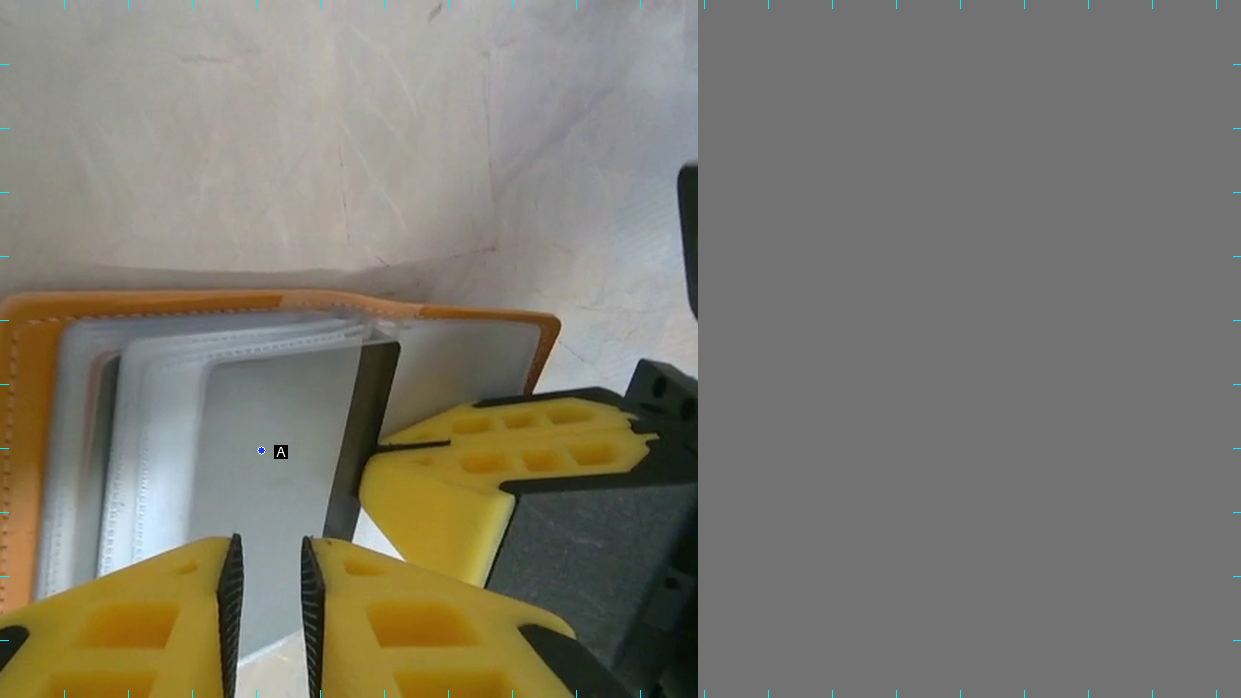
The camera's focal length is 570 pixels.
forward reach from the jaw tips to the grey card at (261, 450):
3.1 cm
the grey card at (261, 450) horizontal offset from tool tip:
left: 0.2 cm
